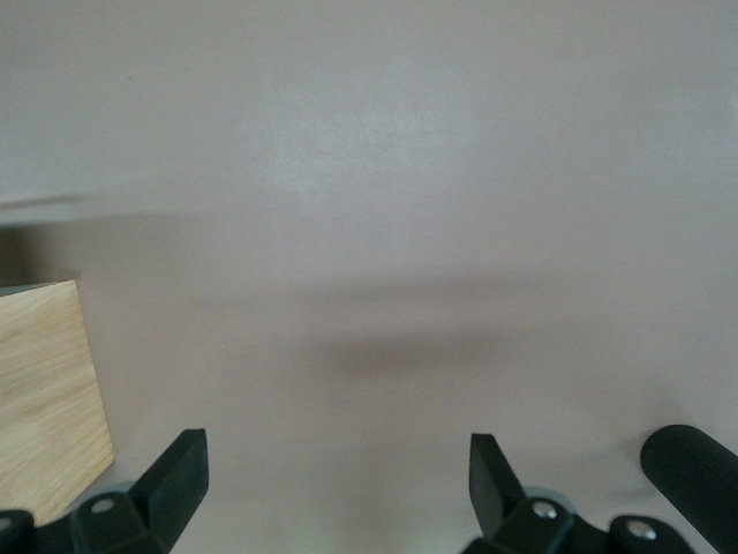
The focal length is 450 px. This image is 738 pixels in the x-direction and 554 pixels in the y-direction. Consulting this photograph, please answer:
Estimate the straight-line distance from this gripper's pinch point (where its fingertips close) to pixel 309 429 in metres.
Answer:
0.466

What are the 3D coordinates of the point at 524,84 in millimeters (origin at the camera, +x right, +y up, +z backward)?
(178, 227, -520)

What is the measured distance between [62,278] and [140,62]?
28.9 cm

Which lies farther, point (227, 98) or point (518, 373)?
point (518, 373)

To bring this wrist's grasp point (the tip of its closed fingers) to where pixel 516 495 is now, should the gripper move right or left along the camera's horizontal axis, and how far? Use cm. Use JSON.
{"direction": "right", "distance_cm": 4.8}

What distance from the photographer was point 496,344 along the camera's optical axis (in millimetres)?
575

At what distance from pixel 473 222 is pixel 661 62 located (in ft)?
0.921

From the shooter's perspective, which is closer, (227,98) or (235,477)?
(227,98)

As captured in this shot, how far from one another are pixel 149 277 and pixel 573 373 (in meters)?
0.563

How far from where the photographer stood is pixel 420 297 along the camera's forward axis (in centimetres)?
56.6

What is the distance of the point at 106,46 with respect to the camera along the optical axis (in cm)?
52.2

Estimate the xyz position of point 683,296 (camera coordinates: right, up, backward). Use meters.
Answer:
(0.394, -0.022, -0.560)

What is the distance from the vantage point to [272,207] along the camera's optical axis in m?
0.551

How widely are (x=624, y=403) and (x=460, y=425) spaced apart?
0.218m

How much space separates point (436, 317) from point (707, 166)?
37.3cm

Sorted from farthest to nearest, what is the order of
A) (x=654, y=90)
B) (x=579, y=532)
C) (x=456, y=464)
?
(x=456, y=464), (x=654, y=90), (x=579, y=532)

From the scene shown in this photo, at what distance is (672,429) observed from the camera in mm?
582

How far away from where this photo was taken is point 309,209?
0.550 meters

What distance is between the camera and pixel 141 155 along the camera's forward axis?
54.3 centimetres

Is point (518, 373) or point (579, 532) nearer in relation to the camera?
point (579, 532)

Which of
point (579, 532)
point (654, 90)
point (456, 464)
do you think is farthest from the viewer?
point (456, 464)

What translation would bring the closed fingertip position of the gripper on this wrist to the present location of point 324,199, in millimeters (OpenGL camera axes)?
(-47, 157, -384)

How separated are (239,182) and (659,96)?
1.674ft

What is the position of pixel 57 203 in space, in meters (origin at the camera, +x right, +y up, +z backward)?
(-0.395, 0.094, -0.555)

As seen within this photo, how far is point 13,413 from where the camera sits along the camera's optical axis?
1.515ft

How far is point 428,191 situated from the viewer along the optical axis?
543mm

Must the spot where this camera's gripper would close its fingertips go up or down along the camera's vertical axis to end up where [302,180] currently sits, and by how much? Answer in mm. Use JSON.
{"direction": "up", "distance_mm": 179}
